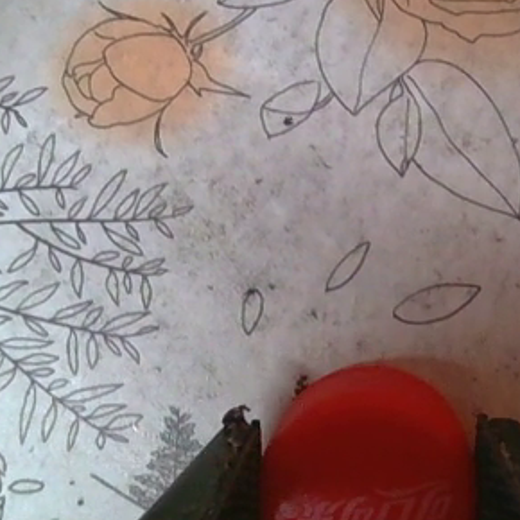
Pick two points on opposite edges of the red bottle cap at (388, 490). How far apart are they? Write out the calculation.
Actual size ≈ 2.7 cm
Opposite edges: (262, 490), (474, 490)
Size in pixels = 474 - 262 = 212 px
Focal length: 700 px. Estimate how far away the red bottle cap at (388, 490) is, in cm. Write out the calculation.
Depth = focal length * actual size / size in pixels = 700 * 2.7 / 212 = 8.9 cm
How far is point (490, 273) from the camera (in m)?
0.098
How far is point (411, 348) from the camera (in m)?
0.099
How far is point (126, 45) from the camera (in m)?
0.102
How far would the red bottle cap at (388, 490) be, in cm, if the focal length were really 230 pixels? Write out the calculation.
Depth = focal length * actual size / size in pixels = 230 * 2.7 / 212 = 2.9 cm
